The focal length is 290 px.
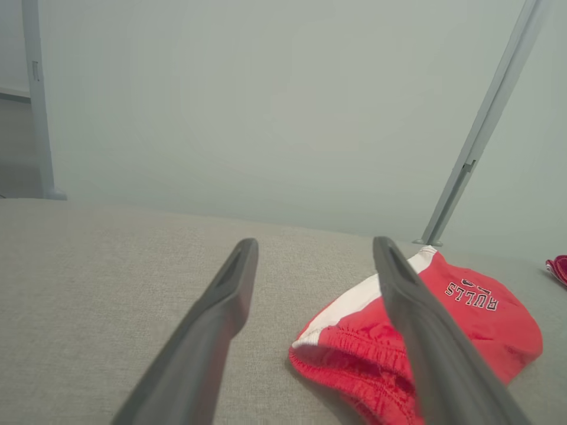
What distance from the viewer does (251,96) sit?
62.8 cm

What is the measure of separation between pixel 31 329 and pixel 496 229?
3.463 ft

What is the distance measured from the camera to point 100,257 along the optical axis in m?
0.311

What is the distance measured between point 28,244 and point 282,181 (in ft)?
1.597

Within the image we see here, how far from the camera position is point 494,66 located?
2.046 feet

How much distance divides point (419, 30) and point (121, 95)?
62.1 cm

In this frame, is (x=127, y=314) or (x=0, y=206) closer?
(x=127, y=314)

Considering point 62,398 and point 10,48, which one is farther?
point 10,48

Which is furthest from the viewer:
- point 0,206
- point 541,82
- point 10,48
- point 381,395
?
point 10,48

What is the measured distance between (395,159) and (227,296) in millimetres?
718

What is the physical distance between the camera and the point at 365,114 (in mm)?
662

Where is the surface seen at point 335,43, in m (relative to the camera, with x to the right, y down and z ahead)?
(0.105, -0.346, 0.594)

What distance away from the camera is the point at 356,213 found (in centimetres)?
77.0

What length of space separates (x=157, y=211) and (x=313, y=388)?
323mm

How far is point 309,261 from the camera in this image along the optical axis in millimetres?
366

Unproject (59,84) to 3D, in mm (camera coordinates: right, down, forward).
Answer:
(-423, -244, 596)

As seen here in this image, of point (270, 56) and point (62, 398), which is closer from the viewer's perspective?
point (62, 398)

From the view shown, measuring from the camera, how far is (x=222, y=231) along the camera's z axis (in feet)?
1.332

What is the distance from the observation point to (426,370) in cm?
5.9

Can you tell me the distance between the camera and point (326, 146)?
27.00 inches

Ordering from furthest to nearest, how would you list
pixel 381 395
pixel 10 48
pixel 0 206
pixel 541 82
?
pixel 10 48 > pixel 541 82 > pixel 0 206 > pixel 381 395

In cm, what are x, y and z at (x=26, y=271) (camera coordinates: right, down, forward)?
(-23.0, 5.3, 27.8)

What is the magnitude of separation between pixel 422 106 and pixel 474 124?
0.166 m
